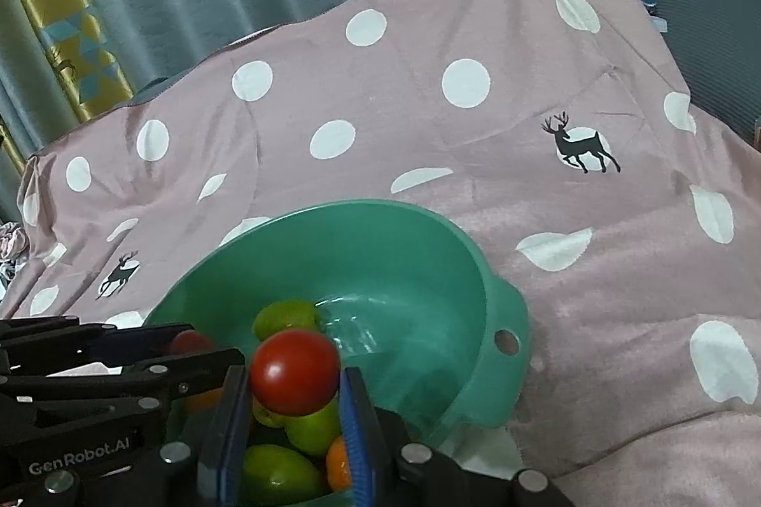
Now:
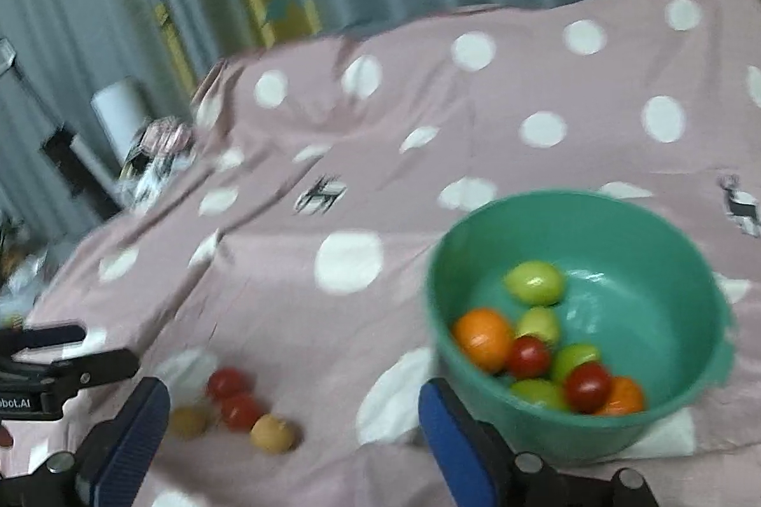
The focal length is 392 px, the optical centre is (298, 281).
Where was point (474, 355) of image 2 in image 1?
hidden
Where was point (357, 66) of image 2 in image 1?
[146, 130]
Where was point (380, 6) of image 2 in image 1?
[185, 56]
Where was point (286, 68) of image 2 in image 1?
[86, 149]
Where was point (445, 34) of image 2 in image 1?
[226, 70]
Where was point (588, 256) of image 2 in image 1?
[350, 272]
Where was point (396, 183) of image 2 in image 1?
[184, 243]
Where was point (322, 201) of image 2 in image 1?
[121, 278]
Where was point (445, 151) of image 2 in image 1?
[233, 195]
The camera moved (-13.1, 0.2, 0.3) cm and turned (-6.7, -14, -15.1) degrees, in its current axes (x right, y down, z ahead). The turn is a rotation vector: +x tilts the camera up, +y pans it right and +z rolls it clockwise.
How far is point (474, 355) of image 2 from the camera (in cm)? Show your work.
Same point in image 1: hidden, so can't triangulate
Depth ≈ 22.8 cm
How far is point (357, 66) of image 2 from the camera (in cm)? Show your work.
Same point in image 1: (146, 130)
Lens distortion: too large to triangulate
Depth ≈ 60.5 cm
